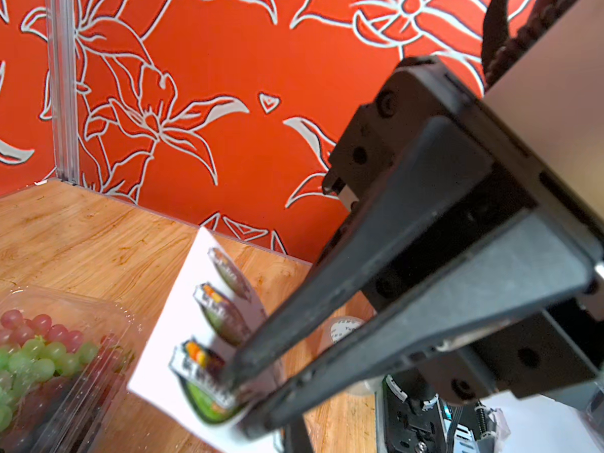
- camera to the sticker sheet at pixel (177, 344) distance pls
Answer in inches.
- roughly 2.8 in
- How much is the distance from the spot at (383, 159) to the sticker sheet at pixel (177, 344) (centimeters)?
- roughly 9.4 cm
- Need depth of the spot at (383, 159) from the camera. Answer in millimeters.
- roughly 130 mm
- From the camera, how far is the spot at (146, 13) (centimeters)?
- roughly 64.8 cm
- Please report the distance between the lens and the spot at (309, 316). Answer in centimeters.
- roughly 8.0 cm
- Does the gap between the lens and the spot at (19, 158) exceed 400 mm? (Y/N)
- Y
